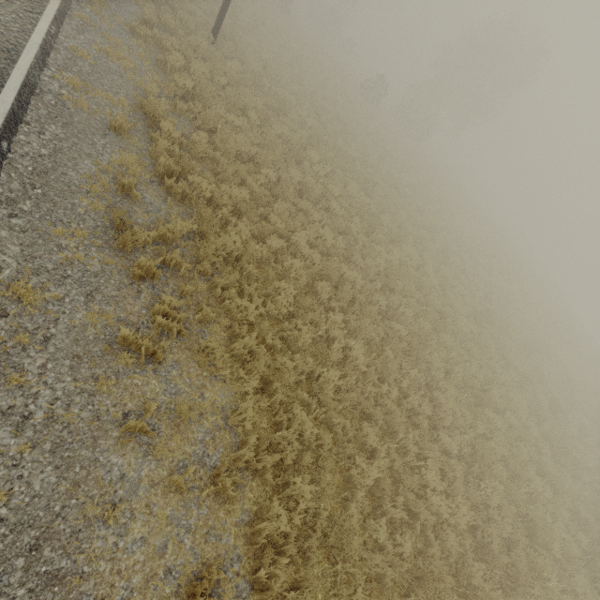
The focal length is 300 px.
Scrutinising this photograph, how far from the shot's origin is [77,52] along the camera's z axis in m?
7.34

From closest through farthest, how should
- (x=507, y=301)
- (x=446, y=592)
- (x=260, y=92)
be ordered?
1. (x=446, y=592)
2. (x=260, y=92)
3. (x=507, y=301)

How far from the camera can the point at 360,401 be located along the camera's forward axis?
6.36 meters

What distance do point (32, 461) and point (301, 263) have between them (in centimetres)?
589

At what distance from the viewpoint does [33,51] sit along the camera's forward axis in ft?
21.1

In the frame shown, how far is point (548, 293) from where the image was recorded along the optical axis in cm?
3081

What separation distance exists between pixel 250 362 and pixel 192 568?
2.78 metres

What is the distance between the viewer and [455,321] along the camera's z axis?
12469mm

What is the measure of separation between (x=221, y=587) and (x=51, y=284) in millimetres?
4531

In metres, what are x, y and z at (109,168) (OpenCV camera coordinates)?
(-3.81, -2.63, 5.98)

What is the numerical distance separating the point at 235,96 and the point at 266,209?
5.55 meters

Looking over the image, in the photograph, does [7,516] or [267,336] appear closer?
[7,516]

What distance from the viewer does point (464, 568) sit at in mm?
5688

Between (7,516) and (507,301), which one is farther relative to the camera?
(507,301)

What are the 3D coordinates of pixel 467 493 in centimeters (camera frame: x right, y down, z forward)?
(382, 442, 685)

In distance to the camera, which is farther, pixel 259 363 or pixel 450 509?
pixel 450 509

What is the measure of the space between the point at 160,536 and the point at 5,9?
10751 mm

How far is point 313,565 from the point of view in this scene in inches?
172

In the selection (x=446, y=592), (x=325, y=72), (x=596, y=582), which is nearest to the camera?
(x=446, y=592)

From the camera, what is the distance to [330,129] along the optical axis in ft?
56.4

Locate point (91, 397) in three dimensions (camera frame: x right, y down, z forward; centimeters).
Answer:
(-266, 124, 383)

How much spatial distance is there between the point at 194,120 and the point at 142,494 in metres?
9.80

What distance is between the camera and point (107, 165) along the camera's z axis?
598 cm
